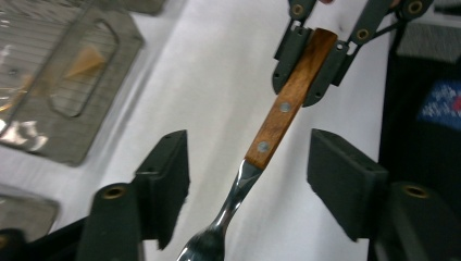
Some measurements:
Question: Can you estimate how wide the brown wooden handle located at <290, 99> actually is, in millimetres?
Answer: ~12 mm.

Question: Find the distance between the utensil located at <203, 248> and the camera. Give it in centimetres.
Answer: ~9.8 cm.

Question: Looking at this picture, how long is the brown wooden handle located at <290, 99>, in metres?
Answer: ~0.077 m.

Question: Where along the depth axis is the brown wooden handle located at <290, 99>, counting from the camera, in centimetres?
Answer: ~11.9 cm.

